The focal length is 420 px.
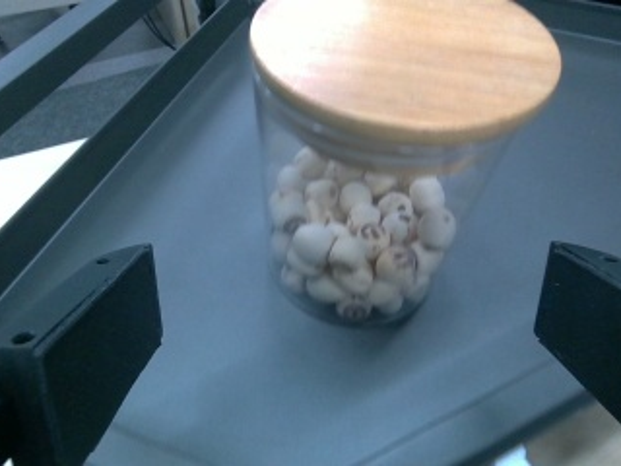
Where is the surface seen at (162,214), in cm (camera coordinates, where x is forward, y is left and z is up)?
(19.1, 6.8, 0.8)

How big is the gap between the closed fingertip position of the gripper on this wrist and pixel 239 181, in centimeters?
10.6

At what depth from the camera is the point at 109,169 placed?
0.672 ft

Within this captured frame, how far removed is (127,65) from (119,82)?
10.8cm

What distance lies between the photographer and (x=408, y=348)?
15.5cm

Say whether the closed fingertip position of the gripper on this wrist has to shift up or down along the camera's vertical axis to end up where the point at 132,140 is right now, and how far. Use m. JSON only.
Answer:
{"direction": "up", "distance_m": 0.055}

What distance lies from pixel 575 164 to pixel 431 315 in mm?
117

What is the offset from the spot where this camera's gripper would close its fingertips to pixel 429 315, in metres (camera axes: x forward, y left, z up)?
(0.049, -0.037, -0.024)

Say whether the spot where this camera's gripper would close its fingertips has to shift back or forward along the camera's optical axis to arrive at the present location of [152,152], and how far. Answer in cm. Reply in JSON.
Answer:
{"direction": "forward", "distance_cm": 10.1}

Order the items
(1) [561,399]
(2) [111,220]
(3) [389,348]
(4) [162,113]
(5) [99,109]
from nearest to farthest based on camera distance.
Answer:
(1) [561,399] → (3) [389,348] → (2) [111,220] → (4) [162,113] → (5) [99,109]

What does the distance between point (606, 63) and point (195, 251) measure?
27.0 centimetres

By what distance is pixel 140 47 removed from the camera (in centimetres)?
163.1

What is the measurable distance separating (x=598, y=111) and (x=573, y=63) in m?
0.047

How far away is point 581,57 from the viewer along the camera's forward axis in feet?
0.865

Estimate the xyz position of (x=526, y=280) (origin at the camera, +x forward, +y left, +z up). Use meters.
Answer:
(0.171, -0.088, -0.019)

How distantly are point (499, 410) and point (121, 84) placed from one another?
65.50 inches

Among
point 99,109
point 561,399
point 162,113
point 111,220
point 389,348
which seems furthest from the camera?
point 99,109

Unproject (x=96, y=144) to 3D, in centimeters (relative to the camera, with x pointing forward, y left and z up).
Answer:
(19.7, 10.1, 4.2)

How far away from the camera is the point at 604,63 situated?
0.260m

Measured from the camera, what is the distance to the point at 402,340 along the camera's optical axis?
156 millimetres

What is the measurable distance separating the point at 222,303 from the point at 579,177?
178 millimetres

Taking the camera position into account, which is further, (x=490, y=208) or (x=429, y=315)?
(x=490, y=208)

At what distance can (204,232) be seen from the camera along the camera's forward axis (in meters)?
0.186

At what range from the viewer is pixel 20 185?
321 millimetres

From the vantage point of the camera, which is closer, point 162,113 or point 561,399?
point 561,399

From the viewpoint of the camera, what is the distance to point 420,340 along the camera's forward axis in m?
0.156

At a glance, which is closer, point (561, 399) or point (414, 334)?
point (561, 399)
